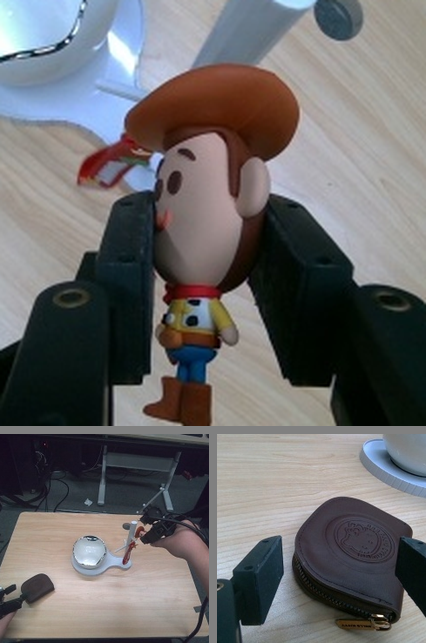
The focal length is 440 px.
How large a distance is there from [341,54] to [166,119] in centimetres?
36.2

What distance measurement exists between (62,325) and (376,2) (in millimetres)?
460

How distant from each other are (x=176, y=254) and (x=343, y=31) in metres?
0.40

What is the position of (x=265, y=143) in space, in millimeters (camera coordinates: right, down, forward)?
(12, -16, 107)

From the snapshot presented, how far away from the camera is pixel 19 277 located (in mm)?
326

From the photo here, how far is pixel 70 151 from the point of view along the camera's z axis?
1.124ft

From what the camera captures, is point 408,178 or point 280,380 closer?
point 280,380

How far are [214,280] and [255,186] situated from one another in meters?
0.02

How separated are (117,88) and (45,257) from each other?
0.16 metres

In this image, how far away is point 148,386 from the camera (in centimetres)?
34.9

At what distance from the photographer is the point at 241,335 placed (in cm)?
37.4

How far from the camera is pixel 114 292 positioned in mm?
76

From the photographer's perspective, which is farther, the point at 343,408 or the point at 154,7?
the point at 154,7

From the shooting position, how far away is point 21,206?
1.082 ft

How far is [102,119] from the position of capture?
0.34m

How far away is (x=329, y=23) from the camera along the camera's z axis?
421 mm

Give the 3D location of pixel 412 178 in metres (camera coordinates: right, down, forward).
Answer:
(0.184, -0.032, 0.431)

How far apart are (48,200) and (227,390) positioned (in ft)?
0.70

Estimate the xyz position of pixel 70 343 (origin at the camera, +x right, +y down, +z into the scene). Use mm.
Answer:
(-20, 18, 60)

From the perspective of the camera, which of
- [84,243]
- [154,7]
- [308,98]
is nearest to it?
[84,243]

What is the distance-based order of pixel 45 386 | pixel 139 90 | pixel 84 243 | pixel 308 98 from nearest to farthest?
1. pixel 45 386
2. pixel 139 90
3. pixel 84 243
4. pixel 308 98

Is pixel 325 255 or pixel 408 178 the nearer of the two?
pixel 325 255

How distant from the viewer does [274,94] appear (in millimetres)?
94
